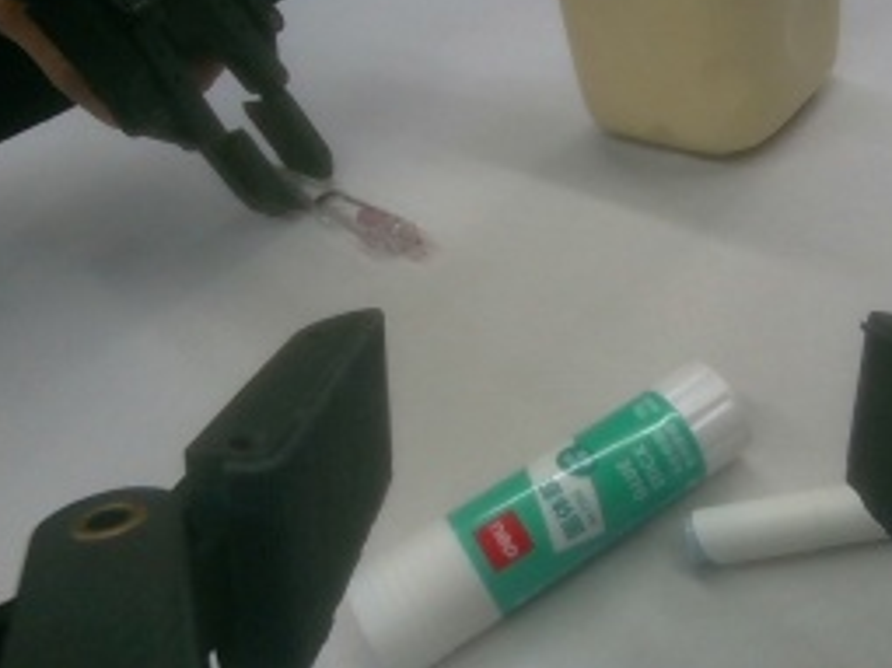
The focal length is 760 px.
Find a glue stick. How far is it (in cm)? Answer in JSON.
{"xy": [487, 557], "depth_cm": 16.0}
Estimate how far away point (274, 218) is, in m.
0.33
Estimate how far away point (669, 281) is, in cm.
24.2
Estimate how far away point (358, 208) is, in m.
0.31
